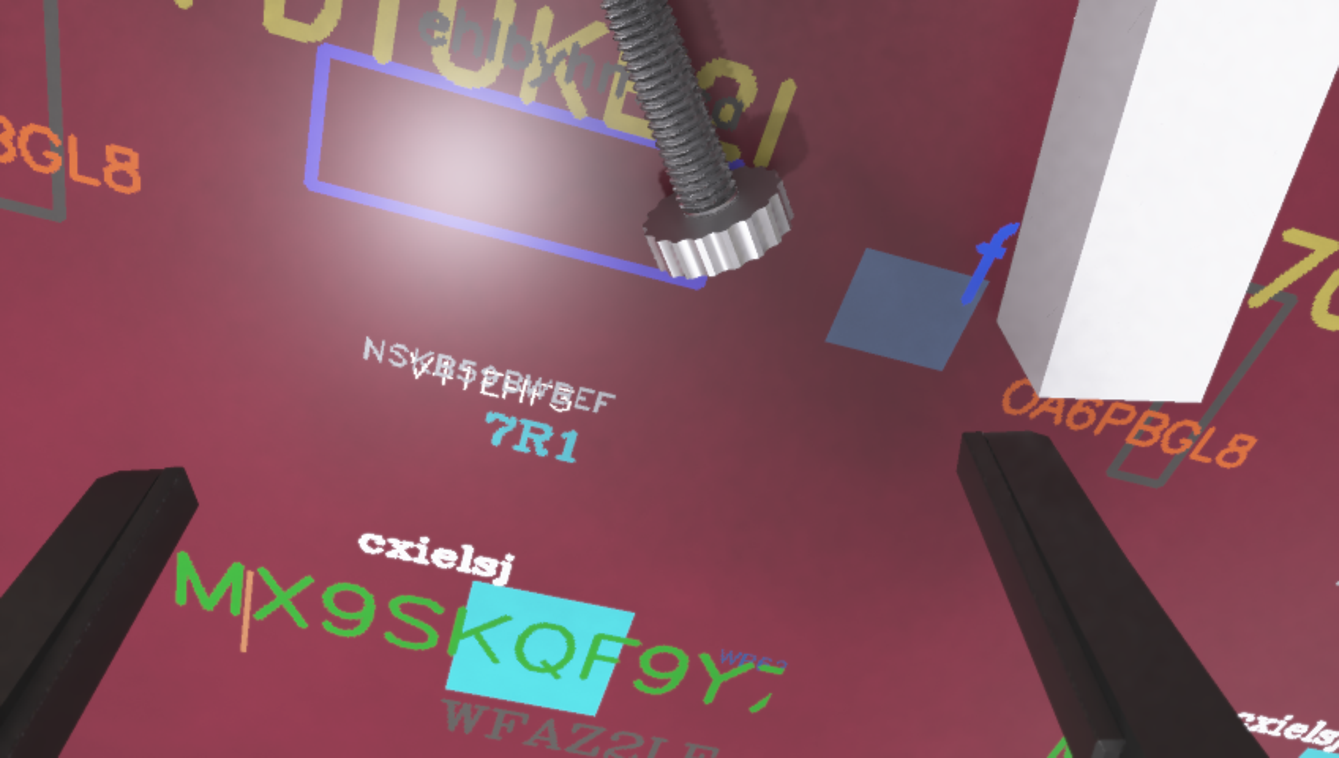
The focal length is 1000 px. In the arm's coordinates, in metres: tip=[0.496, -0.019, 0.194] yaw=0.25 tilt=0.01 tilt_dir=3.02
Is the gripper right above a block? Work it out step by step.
Block: at (1161, 188)
Spot straight below the gripper: (625, 25)
Gap right in the picture ≈ 0.124 m
Gap up in the picture ≈ -0.039 m
Picture right, in the arm's axes = (cos(yaw), sin(yaw)) = (cos(0.25), sin(0.25)) = (0.969, 0.247)
Picture up, in the arm's axes = (-sin(yaw), cos(yaw)) = (-0.247, 0.969)
Move = gap right * picture right + gap up * picture up = 0.124 * (0.969, 0.247) + (-0.039) * (-0.247, 0.969) = (0.130, -0.007) m
Goal = tip + move = (0.496, -0.019) + (0.130, -0.007) = (0.626, -0.026) m
Length of the move = sqrt(0.130^2 + (-0.007)^2) = 0.130 m
Lined up (within 0.02 m)? 0.130 >= 0.02, so no
